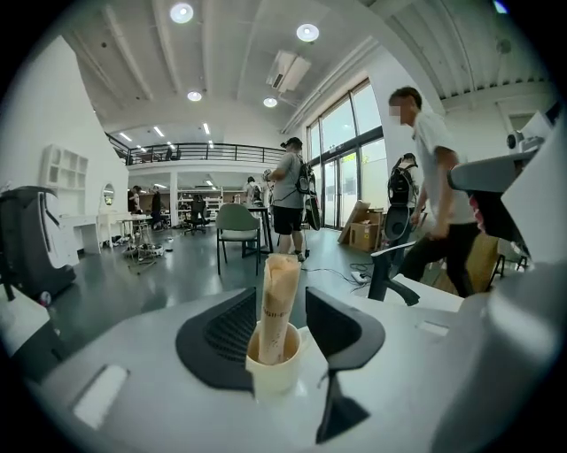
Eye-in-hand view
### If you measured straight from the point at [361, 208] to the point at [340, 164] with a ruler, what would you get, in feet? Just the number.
7.3

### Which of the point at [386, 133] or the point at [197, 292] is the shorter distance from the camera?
point at [197, 292]

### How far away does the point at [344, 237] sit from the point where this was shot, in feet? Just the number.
8.5

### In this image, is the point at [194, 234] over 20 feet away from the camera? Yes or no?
No

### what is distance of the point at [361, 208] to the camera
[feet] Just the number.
7.7

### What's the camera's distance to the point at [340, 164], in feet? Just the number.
12.7

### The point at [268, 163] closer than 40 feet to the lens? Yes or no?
Yes

